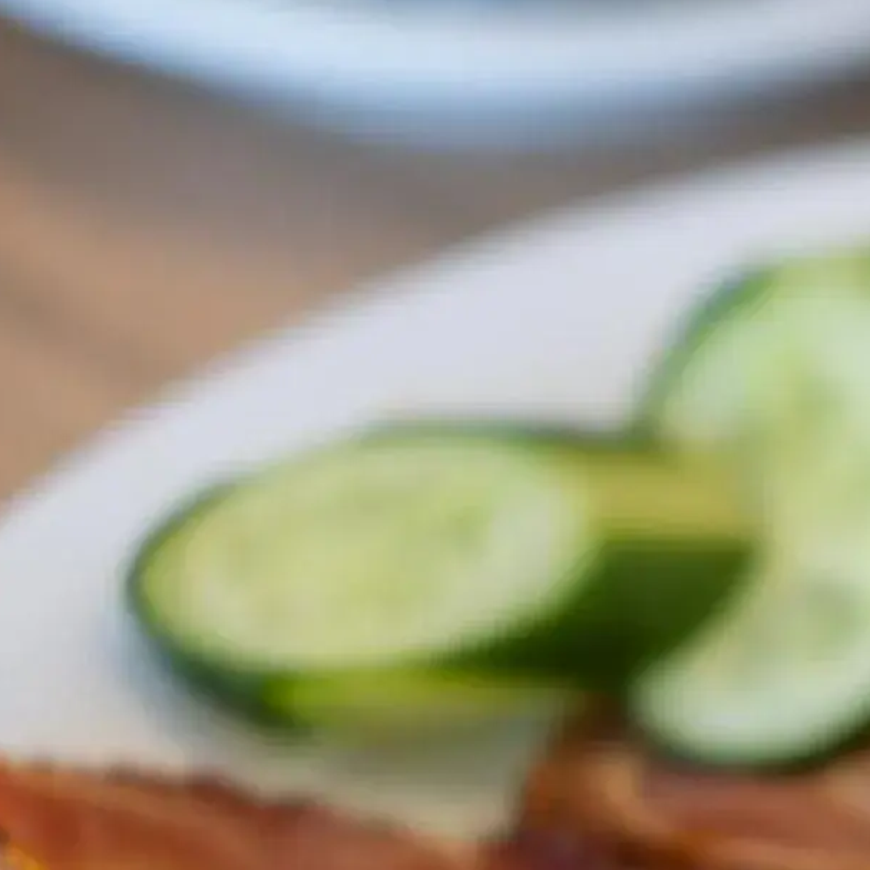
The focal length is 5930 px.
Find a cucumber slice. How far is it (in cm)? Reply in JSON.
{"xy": [436, 575], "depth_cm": 49.5}
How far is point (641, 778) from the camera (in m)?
0.491
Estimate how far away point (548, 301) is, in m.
0.539
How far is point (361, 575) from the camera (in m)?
0.495
